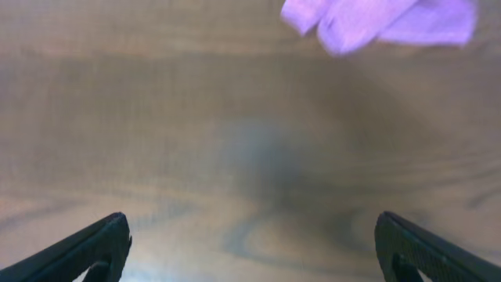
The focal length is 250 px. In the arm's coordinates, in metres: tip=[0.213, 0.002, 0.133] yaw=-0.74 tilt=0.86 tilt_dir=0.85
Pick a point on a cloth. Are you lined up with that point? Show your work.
Cloth: at (408, 22)
Where the gripper would land if it went straight down: (252, 246)
Gap right in the image ~ 0.192 m
Gap up in the image ~ 0.252 m
Image right, in the arm's axes = (cos(yaw), sin(yaw)) = (cos(-0.74), sin(-0.74)) = (0.738, -0.674)
Image up, in the arm's axes = (-sin(yaw), cos(yaw)) = (0.674, 0.738)
Move = gap right * image right + gap up * image up = 0.192 * (0.738, -0.674) + 0.252 * (0.674, 0.738) = (0.312, 0.057) m
Goal = tip + move = (0.213, 0.002) + (0.312, 0.057) = (0.525, 0.059) m
Length of the move = sqrt(0.312**2 + 0.057**2) = 0.317 m
Lined up (within 0.02 m)? 0.317 >= 0.02, so no
